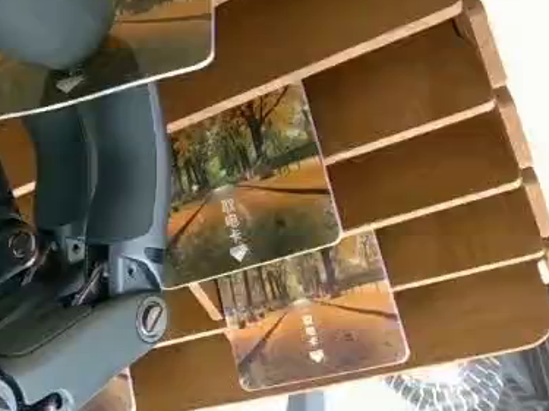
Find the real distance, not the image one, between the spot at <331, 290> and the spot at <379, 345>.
0.022 m
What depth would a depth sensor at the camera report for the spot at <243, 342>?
0.214 m
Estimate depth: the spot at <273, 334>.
0.212 m
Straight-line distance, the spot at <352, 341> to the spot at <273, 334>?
0.025 m
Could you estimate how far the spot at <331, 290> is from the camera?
0.208 m
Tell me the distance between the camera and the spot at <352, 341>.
0.207 m
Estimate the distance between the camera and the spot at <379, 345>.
0.205 m
